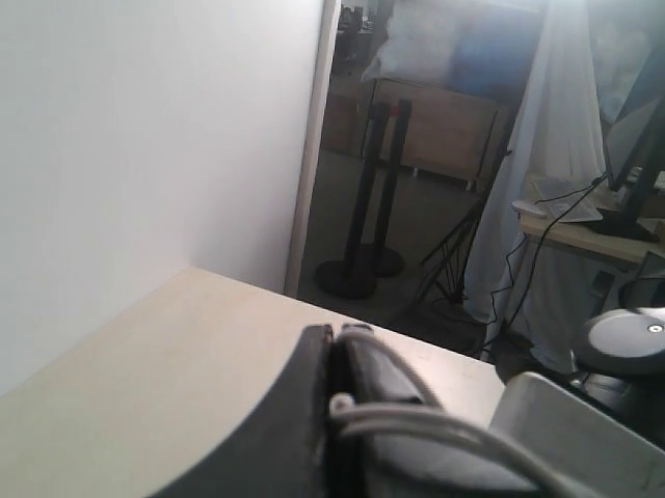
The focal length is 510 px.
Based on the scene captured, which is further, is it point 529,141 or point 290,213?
point 529,141

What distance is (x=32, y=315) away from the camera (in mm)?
637

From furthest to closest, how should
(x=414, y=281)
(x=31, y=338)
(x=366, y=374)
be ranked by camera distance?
(x=414, y=281), (x=31, y=338), (x=366, y=374)

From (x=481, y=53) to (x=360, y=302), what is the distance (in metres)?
1.965

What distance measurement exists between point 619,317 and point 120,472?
52.6 centimetres

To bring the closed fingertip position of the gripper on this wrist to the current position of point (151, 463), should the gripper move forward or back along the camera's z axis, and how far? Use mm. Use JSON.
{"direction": "forward", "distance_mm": 458}

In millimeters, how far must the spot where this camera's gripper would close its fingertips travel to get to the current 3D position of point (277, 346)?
703

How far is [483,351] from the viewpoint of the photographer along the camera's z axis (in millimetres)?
2071

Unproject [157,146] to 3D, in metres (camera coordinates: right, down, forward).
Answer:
(-0.263, -0.120, 0.779)

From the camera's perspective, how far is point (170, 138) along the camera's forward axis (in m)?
0.808

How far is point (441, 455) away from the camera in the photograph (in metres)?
0.067

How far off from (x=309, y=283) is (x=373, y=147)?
709 mm

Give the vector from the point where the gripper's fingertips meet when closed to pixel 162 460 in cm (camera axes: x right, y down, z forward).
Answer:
(-19.1, 23.3, 46.3)

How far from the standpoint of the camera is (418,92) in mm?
3731

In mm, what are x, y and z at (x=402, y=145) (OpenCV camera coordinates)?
(335, -373, 2379)

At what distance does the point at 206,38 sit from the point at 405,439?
2.785 ft

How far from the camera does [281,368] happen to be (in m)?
0.753

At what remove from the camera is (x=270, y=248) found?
136.7 centimetres

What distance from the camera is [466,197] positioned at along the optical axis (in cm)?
402.1

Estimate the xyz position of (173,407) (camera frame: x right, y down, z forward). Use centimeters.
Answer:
(-20.1, 23.1, 65.5)

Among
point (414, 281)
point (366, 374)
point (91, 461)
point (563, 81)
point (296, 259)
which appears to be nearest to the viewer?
point (366, 374)

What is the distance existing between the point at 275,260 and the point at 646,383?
4.084ft

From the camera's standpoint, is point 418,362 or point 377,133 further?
point 377,133

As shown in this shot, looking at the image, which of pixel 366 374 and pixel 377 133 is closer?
pixel 366 374

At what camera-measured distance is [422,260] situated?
2886 millimetres

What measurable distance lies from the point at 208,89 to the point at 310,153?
55.5 cm

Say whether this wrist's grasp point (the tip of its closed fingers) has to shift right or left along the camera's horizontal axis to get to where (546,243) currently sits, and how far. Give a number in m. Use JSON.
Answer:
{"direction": "right", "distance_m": 0.694}
